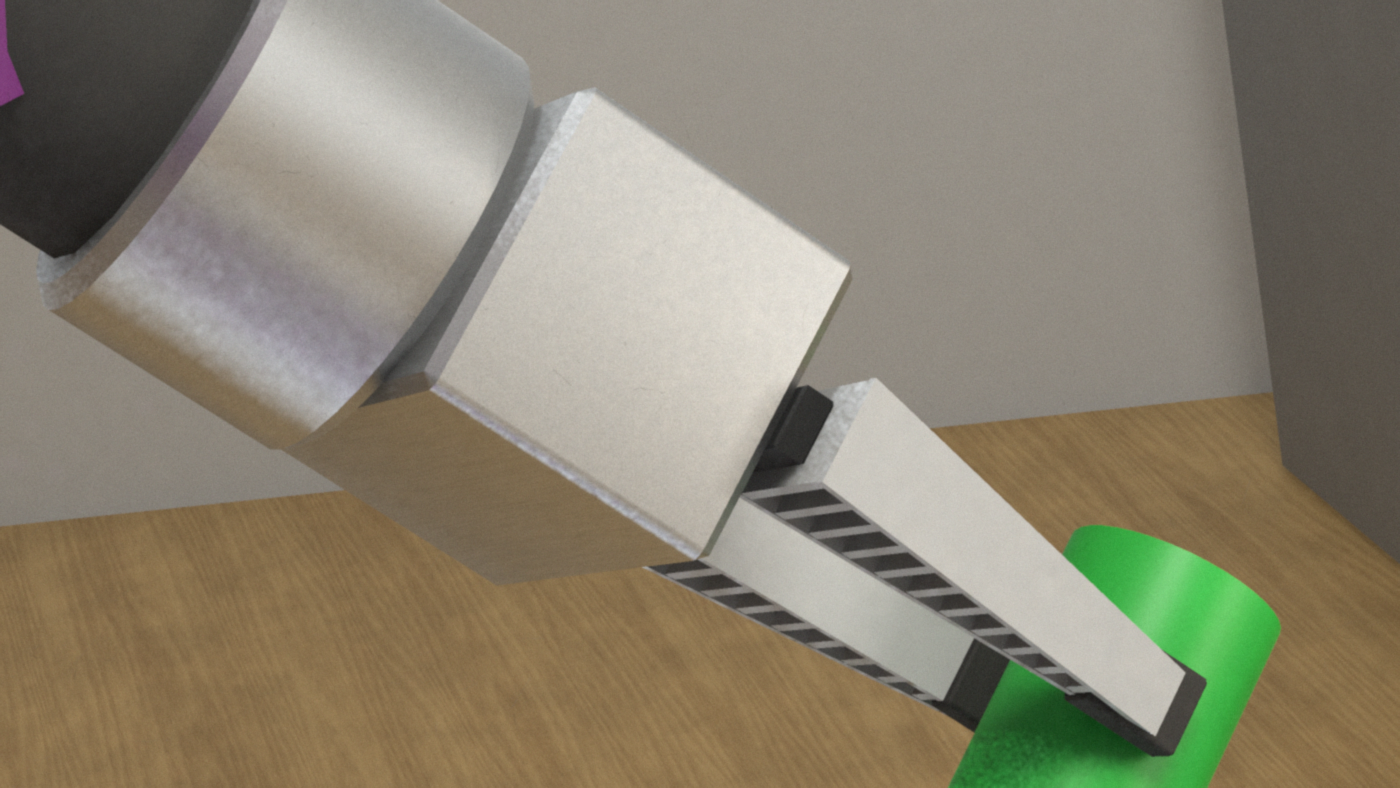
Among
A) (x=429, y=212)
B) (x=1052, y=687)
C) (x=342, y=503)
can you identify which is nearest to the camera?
(x=429, y=212)

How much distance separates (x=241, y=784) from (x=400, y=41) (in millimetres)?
2065

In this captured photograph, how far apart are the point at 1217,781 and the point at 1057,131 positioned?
0.627 m

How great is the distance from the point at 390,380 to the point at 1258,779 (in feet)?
6.076

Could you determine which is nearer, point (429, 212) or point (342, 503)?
point (429, 212)

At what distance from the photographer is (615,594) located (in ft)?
9.283

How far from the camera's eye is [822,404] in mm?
640

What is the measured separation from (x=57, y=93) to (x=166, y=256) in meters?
0.029

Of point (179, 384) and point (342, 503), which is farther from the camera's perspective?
point (342, 503)

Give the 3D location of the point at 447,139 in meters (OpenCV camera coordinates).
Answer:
(-0.038, -0.038, 0.626)

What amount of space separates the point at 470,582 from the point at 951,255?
0.414m

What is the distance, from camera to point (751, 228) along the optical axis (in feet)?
2.095

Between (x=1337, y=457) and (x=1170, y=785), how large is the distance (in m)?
2.057

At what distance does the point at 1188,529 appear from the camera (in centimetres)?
276.7

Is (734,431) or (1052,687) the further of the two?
(1052,687)

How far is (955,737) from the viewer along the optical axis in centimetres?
254.5

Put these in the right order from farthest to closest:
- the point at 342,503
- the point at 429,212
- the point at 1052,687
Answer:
the point at 342,503, the point at 1052,687, the point at 429,212

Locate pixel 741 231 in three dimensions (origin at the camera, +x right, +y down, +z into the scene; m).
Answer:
(0.006, -0.025, 0.638)

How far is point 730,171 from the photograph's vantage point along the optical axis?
116.08 inches

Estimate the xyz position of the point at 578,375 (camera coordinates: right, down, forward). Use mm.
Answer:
(-18, -3, 624)

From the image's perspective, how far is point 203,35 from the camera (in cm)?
61.8

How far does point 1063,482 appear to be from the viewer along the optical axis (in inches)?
113.16

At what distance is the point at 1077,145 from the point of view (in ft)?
9.533
